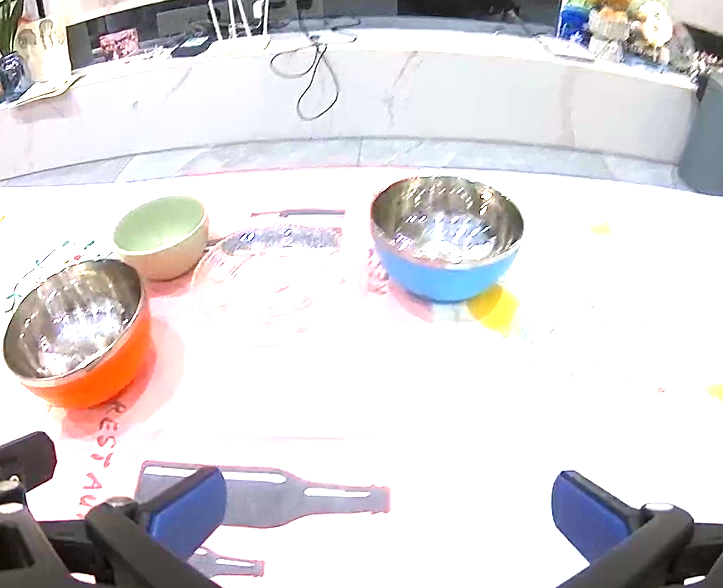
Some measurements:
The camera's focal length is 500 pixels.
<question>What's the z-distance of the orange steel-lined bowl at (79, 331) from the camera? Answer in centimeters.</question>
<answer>36.9</answer>
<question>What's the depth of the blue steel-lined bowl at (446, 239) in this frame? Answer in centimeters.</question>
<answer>43.0</answer>
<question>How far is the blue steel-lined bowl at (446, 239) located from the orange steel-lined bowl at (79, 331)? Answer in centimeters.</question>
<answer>31.9</answer>
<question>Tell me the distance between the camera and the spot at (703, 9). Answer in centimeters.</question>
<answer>130.8</answer>
